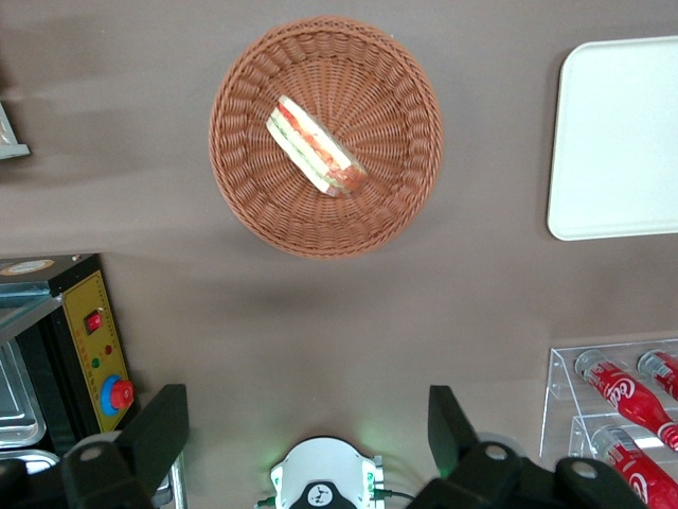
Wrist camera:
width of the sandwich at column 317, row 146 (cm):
5.2
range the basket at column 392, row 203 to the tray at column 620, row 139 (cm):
33.6
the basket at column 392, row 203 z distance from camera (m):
0.569
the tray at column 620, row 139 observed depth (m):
0.577
